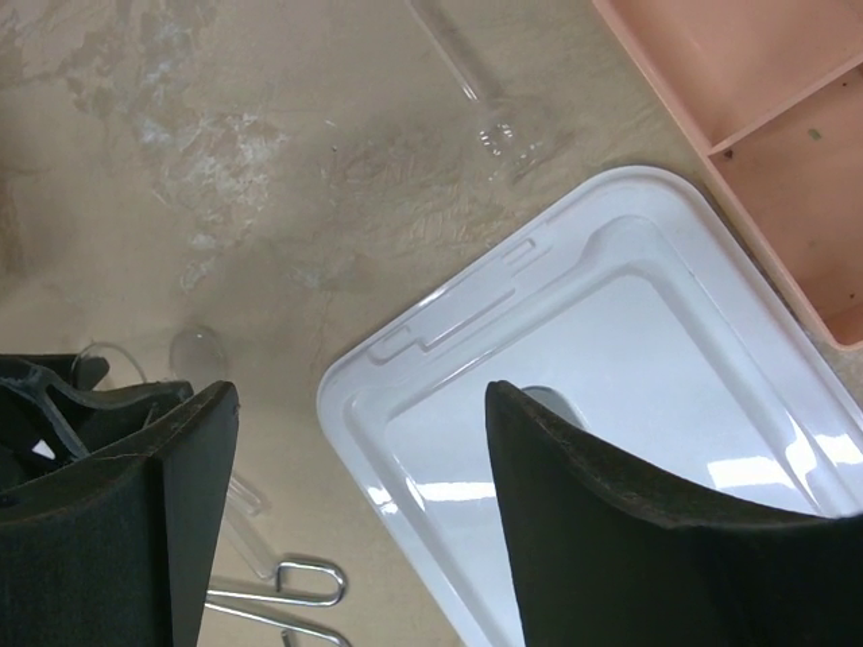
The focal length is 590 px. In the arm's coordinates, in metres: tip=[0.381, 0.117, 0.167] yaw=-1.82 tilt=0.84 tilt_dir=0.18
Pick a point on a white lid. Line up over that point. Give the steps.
White lid: at (615, 309)
Going straight down, the gripper lands at: (489, 323)
Offset right in the image ≈ 0.055 m
Offset up in the image ≈ 0.010 m
Image right, in the arm's axes = (cos(yaw), sin(yaw)) = (cos(-1.82), sin(-1.82)) = (-0.247, -0.969)
Image up, in the arm's axes = (-sin(yaw), cos(yaw)) = (0.969, -0.247)
Move = offset right × image right + offset up × image up = 0.055 × (-0.247, -0.969) + 0.010 × (0.969, -0.247) = (-0.004, -0.056) m
Goal = tip + move = (0.381, 0.117) + (-0.004, -0.056) = (0.377, 0.061) m
Length of the move = √((-0.004)² + (-0.056)²) = 0.056 m
Lined up to begin with (within 0.02 m)? 0.056 ≥ 0.02, so no
